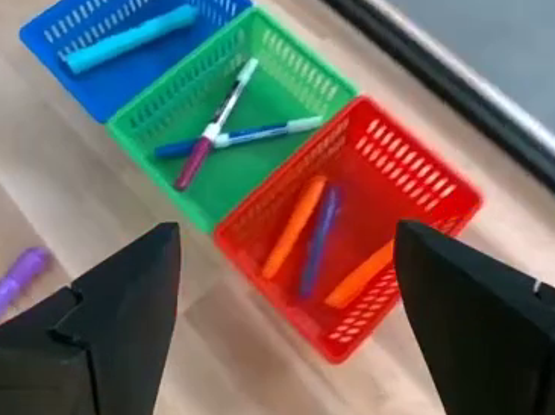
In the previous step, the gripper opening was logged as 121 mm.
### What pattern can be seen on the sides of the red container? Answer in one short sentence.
Its sides have rows of small slot-shaped holes.

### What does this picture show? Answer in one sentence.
Blue, green and red plastic baskets holding pens or markers sit side by side on a light wood-look surface, with dark gripper fingers in the foreground.

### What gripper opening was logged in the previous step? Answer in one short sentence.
The logged gripper opening was 121 mm.

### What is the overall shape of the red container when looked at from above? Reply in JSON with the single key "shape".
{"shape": "rectangle"}

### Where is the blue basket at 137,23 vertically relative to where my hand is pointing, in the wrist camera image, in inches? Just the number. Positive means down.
-0.5

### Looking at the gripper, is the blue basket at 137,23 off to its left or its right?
left

